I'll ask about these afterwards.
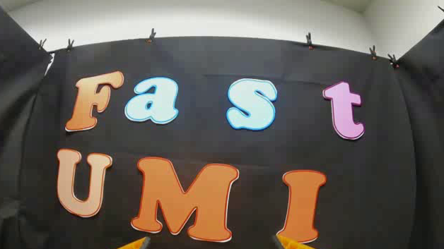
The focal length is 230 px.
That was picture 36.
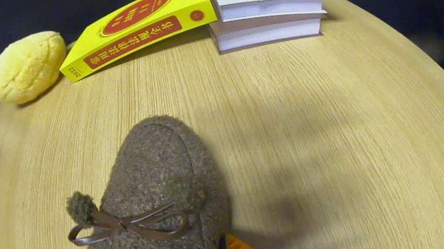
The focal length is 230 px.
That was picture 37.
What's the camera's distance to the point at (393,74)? About 236 millimetres.
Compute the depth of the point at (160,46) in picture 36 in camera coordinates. The camera is 1080 millimetres from the point at (160,46) in picture 36.
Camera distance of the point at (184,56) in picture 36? It's about 1028 millimetres away.
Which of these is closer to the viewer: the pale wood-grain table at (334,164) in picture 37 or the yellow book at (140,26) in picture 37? The pale wood-grain table is nearer the lens.
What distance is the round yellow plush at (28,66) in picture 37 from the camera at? 275 millimetres, roughly.
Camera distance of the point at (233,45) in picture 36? The point at (233,45) in picture 36 sits about 1040 millimetres away.
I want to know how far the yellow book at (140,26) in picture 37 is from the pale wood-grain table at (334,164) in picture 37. 303 millimetres or so.
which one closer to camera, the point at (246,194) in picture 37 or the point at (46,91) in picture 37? The point at (246,194) in picture 37 is closest.
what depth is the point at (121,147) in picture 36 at Its depth is about 842 millimetres.
